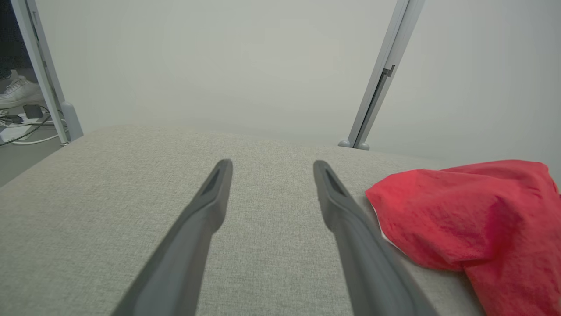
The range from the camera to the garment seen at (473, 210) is 18.8 centimeters.
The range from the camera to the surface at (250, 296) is 18.0 centimeters.
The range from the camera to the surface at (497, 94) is 63.8 centimeters.
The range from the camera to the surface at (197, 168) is 31.3 centimeters.
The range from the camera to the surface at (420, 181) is 26.6 centimeters.
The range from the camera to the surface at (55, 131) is 98.9 centimeters.
